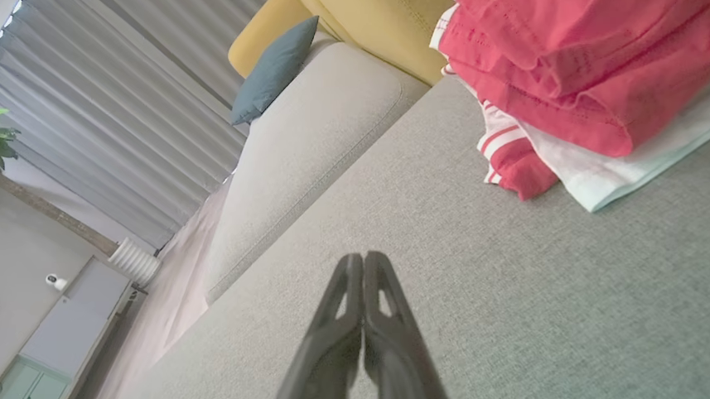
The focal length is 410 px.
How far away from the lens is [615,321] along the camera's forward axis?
0.486 feet

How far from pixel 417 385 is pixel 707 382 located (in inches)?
4.64

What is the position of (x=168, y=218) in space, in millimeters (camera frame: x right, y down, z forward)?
(-1863, 198, 4090)

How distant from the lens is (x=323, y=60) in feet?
4.614

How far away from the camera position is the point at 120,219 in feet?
13.181

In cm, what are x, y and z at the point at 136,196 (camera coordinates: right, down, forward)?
(-210.5, -2.5, 394.9)

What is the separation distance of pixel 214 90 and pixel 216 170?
2.437 feet

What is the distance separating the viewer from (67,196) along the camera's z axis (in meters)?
3.660

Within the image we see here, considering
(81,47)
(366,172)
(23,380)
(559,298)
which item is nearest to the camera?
(559,298)

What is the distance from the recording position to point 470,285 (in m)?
0.205

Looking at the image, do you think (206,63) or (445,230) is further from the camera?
(206,63)

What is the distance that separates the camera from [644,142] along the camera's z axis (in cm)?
17.7

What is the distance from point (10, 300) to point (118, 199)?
1.478m

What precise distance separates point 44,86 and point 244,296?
4.093m

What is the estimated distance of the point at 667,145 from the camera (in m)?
0.171

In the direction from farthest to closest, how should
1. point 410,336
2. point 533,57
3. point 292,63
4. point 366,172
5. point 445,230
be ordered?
point 292,63, point 366,172, point 445,230, point 533,57, point 410,336

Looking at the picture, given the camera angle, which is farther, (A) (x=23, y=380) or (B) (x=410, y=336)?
(A) (x=23, y=380)

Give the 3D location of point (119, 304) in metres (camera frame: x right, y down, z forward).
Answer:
(-1.680, 0.748, 2.858)

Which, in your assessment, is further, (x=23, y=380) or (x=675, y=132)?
(x=23, y=380)

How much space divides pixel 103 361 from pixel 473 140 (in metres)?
3.181

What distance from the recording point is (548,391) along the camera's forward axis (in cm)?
14.9

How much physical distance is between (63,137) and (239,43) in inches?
80.16

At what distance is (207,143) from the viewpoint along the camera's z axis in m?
3.873
